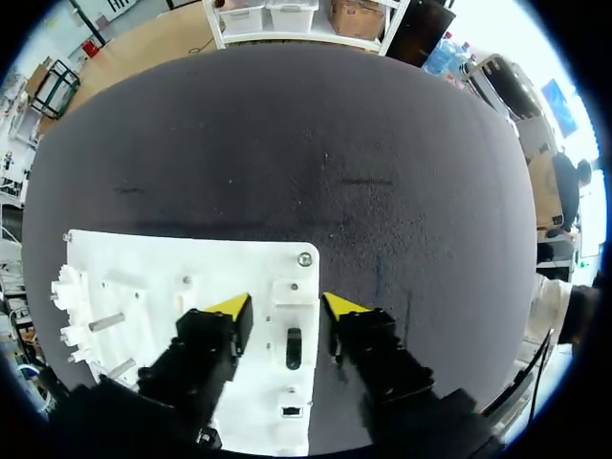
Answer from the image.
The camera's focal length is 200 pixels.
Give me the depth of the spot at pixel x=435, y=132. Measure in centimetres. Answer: Approx. 16.3 centimetres
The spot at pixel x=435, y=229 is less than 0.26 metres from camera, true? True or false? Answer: True
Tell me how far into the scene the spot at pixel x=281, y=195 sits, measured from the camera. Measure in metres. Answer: Approx. 0.149 metres
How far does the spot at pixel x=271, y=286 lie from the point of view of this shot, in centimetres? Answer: Approx. 13.3 centimetres
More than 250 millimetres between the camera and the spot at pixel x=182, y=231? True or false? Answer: False
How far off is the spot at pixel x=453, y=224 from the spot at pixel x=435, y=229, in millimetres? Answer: Approx. 28 millimetres
